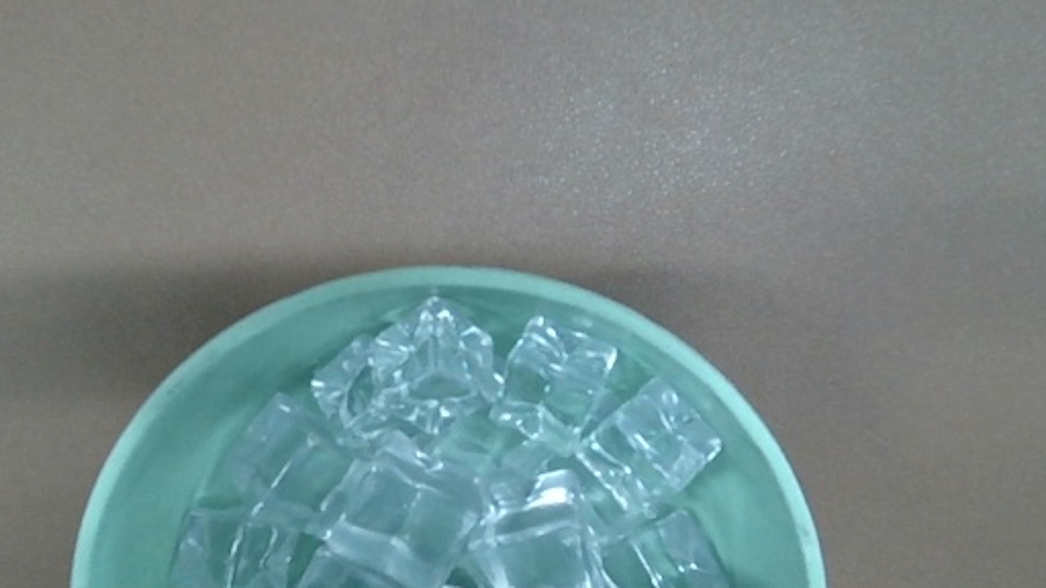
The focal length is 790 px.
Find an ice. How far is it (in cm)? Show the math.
Location: (650, 448)
Endpoints: (615, 411), (683, 487)
Apparent size = √((683 - 615)² + (487 - 411)²) = 102 px
True size ≈ 2.0 cm
Depth = focal length · true size / apparent size = 790 · 2.0 / 102 = 15.5 cm
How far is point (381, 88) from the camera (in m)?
0.175
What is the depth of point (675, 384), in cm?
14.5
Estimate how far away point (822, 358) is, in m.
0.184
